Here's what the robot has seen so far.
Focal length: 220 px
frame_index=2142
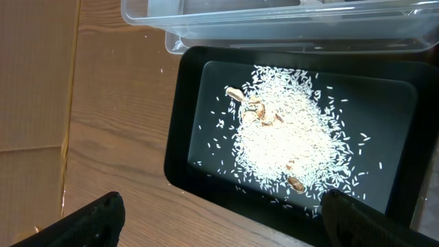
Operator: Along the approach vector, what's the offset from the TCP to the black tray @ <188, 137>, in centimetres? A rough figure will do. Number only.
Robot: 22
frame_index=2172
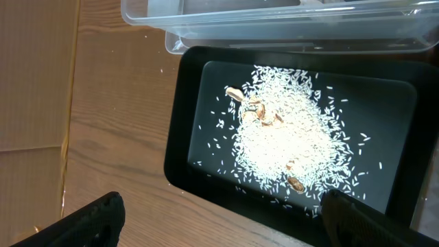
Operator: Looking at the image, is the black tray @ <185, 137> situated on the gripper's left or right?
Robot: left
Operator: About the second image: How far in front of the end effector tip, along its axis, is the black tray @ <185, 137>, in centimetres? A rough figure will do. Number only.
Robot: 21
